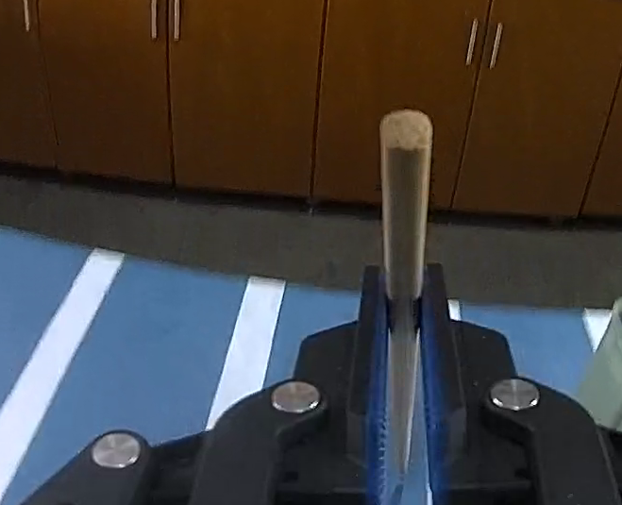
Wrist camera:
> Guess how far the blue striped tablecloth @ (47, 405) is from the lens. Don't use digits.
thirty-four centimetres
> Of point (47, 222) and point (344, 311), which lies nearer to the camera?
point (344, 311)
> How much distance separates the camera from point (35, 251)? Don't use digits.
forty-five centimetres
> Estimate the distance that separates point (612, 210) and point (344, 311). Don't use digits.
one hundred thirty-eight centimetres
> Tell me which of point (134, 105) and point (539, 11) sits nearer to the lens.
point (539, 11)
